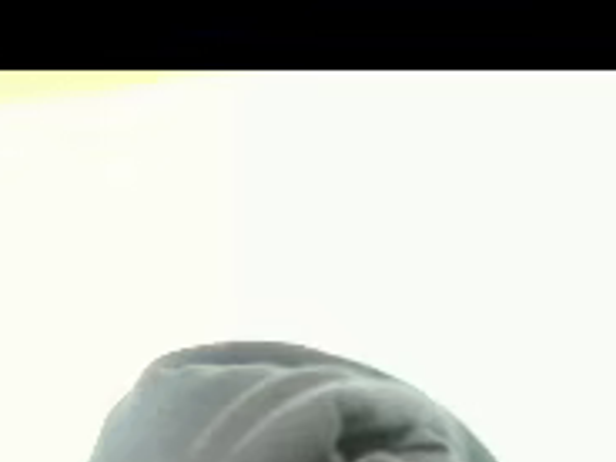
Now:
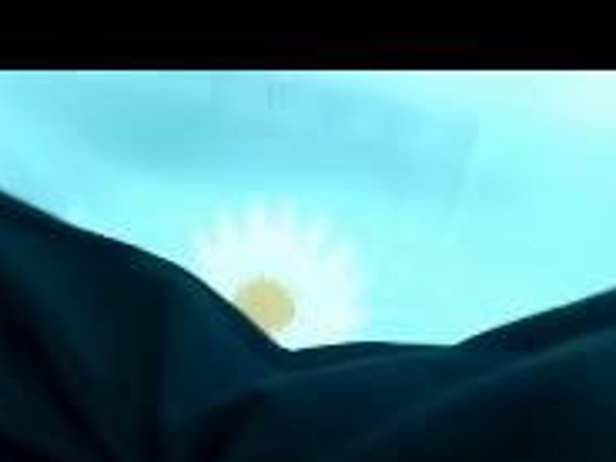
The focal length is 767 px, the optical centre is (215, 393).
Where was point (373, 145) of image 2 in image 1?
out of view
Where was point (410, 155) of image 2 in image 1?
out of view
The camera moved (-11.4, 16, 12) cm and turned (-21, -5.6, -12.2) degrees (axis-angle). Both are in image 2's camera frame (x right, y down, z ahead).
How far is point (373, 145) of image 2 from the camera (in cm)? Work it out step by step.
In image 1: out of view, so can't triangulate
Depth ≈ 41.5 cm
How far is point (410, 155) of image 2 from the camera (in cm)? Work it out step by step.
In image 1: out of view, so can't triangulate
Depth ≈ 40.8 cm
